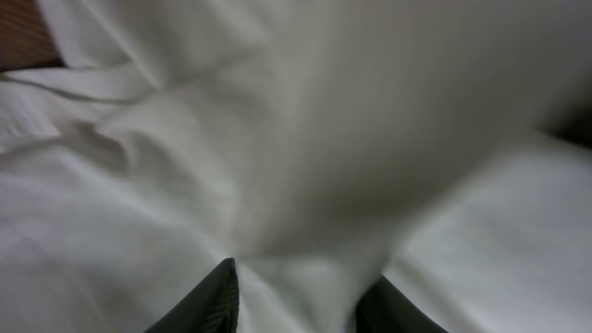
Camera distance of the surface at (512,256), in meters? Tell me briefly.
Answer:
The surface at (512,256) appears at a camera distance of 0.095 meters.
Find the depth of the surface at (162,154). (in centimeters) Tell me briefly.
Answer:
From where the picture was taken, the surface at (162,154) is about 11.2 centimeters away.
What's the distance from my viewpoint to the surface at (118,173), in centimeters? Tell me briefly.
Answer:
The z-distance from the camera to the surface at (118,173) is 12.0 centimeters.
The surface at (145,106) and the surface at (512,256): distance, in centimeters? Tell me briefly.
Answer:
As the crow flies, the surface at (145,106) to the surface at (512,256) is 13.2 centimeters.
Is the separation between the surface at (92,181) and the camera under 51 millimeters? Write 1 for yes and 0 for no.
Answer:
0
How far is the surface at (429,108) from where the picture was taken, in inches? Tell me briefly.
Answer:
The camera sees the surface at (429,108) at a depth of 3.4 inches.
